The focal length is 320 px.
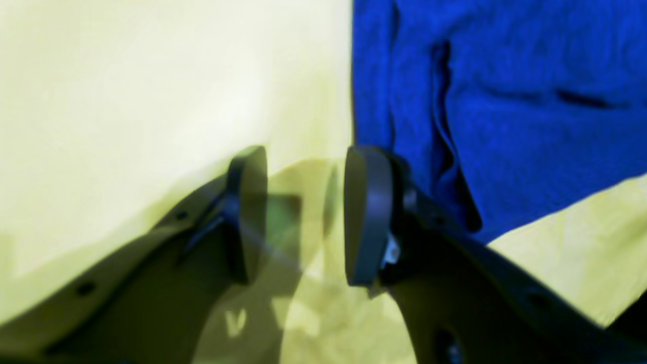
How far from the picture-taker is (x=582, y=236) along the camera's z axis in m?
0.241

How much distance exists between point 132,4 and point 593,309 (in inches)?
14.20

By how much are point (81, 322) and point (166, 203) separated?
2.43 inches

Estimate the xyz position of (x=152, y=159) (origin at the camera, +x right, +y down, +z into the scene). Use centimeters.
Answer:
(-5.6, -0.7, 10.4)

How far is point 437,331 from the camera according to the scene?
0.250 feet

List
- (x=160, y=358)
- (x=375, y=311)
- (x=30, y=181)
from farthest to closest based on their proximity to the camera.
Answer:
1. (x=375, y=311)
2. (x=30, y=181)
3. (x=160, y=358)

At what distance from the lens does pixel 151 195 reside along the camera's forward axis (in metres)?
0.105

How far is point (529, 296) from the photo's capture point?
5.8cm

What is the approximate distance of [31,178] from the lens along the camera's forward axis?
90mm

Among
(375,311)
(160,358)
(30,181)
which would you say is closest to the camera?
(160,358)

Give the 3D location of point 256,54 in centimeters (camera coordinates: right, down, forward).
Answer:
(-2.4, -4.6, 11.6)

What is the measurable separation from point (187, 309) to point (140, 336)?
0.056 feet

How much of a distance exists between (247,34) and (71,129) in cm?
6.3

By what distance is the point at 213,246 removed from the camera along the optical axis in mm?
84

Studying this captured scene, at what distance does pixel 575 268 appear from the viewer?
24.3cm

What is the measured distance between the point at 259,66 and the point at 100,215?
0.237 ft

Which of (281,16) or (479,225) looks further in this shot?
(479,225)

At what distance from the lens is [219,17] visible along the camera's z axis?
0.358ft

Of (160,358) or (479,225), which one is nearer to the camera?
(160,358)

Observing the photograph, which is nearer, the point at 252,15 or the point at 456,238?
the point at 456,238

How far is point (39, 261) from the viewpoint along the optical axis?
93 millimetres

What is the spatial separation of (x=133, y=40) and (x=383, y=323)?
0.154m

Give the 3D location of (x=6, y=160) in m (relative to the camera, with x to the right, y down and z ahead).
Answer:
(-0.088, -0.006, 0.087)
